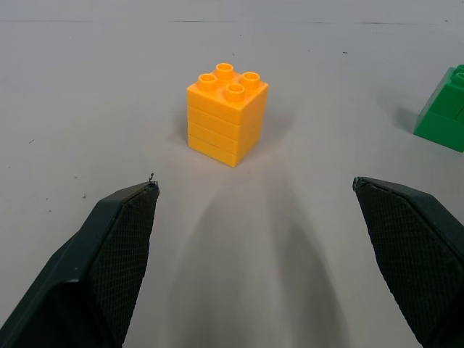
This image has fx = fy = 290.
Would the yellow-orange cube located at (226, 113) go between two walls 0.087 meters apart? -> Yes
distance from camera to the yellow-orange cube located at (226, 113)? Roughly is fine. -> Somewhere near 14 centimeters.
